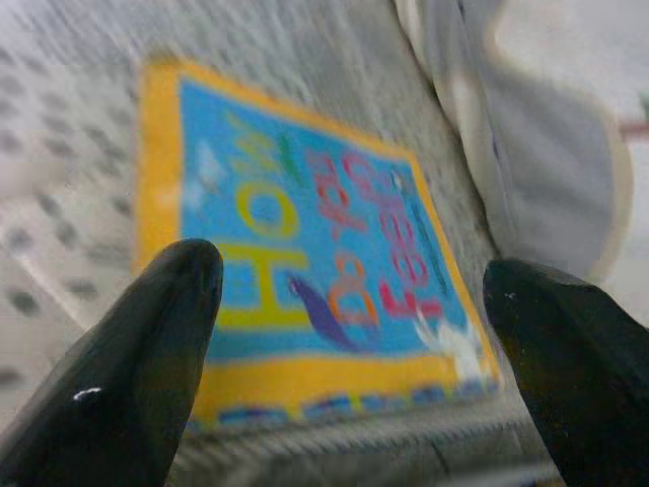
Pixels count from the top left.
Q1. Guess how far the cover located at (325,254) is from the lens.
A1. From the lens, the cover located at (325,254) is about 188 millimeters away.

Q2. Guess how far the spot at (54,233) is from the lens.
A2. From the lens, the spot at (54,233) is about 131 millimeters away.

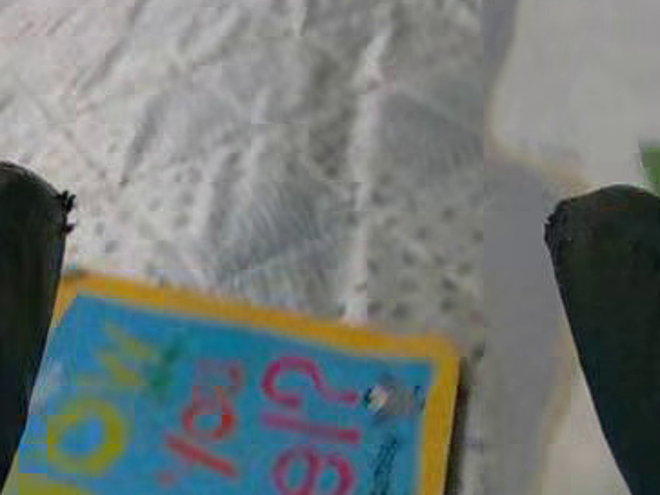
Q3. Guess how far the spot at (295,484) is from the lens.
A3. From the lens, the spot at (295,484) is about 270 millimeters away.

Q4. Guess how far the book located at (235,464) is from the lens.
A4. From the lens, the book located at (235,464) is about 276 millimeters away.

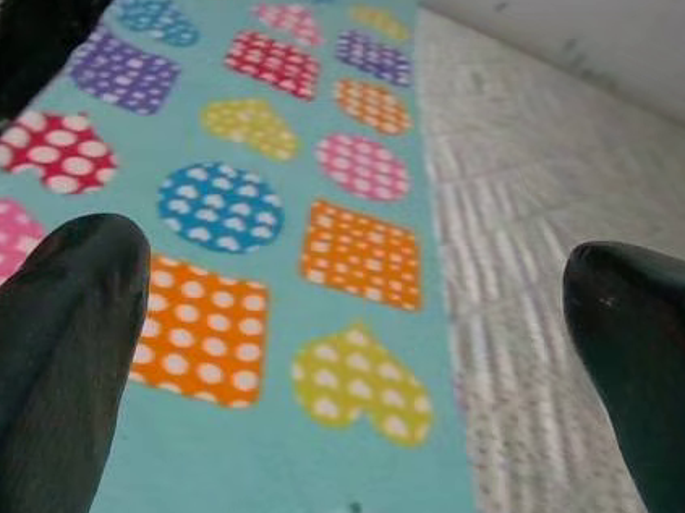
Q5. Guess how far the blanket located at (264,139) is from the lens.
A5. From the lens, the blanket located at (264,139) is about 785 millimeters away.

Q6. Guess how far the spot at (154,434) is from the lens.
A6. From the lens, the spot at (154,434) is about 460 millimeters away.

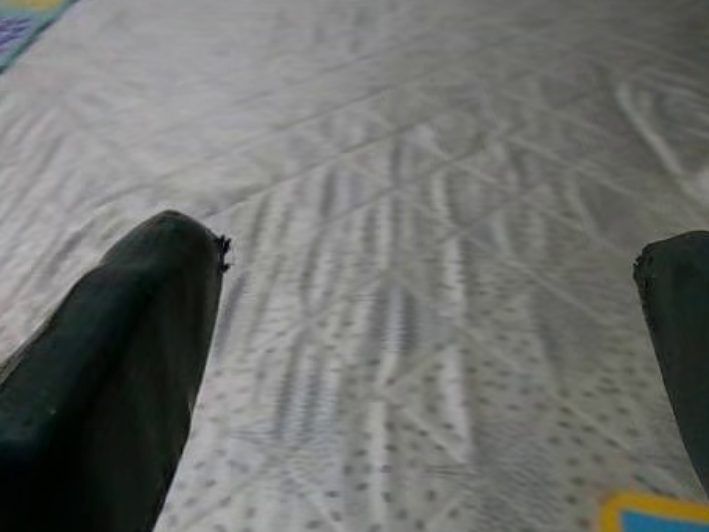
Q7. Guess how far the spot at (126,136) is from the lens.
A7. From the lens, the spot at (126,136) is about 808 millimeters away.

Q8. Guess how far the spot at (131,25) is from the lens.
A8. From the lens, the spot at (131,25) is about 1072 millimeters away.

